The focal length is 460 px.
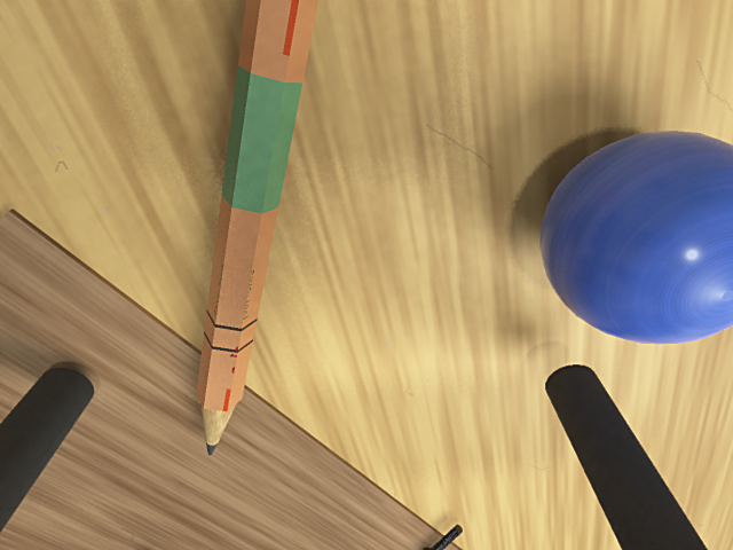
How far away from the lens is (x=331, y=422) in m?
0.13

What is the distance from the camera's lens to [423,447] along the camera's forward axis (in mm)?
138

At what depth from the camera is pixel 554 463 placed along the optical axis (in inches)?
5.77

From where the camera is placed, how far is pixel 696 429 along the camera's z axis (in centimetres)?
14.4

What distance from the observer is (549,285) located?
112 mm

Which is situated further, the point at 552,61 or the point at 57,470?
the point at 57,470

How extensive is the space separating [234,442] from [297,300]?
0.05 m

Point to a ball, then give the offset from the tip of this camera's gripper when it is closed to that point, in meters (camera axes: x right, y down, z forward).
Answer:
[646,237], offset (0.053, -0.032, -0.042)

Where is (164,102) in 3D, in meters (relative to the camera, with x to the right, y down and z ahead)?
(-0.037, -0.031, 0.085)

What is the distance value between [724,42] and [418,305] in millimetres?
79

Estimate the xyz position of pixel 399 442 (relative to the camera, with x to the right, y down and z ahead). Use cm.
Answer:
(1.0, 4.9, 13.6)

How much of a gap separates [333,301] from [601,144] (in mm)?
67

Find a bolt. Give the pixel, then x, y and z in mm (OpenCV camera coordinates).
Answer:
[447,539], at (27, 88, 155)

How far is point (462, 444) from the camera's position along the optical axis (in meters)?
0.14

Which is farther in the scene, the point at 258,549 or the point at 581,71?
the point at 258,549

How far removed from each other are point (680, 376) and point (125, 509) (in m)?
0.17

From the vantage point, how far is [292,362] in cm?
11.8

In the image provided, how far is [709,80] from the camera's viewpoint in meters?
0.09

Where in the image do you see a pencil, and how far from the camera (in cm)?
(251, 196), 8.3 cm
